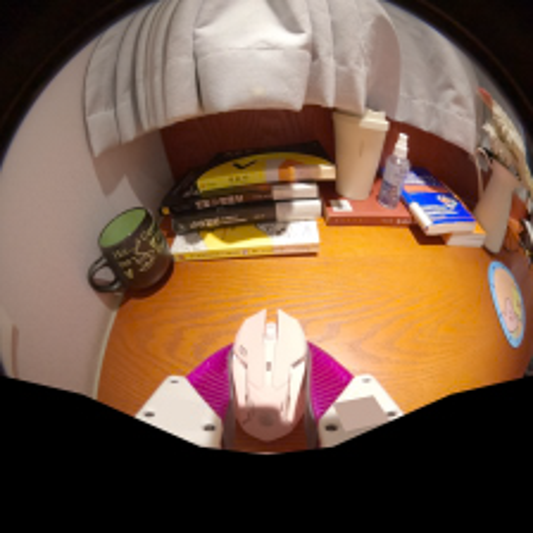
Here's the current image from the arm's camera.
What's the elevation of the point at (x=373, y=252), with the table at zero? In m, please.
0.000

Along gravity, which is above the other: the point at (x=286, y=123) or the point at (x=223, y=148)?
point at (x=286, y=123)

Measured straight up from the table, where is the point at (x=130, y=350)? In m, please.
0.000

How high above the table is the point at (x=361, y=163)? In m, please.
0.095

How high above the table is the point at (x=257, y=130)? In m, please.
0.126

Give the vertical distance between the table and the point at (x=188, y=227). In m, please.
0.038

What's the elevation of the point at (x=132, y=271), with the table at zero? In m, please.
0.056

